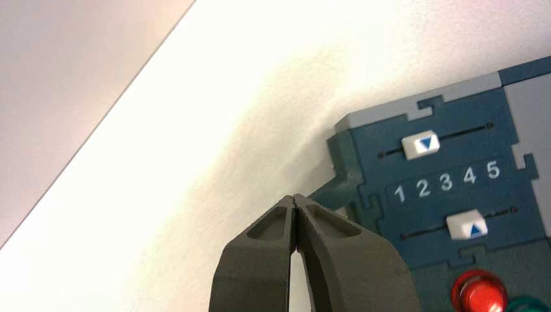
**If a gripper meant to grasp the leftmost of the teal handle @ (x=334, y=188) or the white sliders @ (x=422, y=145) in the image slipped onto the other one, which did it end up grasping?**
The white sliders

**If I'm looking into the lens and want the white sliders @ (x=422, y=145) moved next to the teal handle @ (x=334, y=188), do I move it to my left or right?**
Right

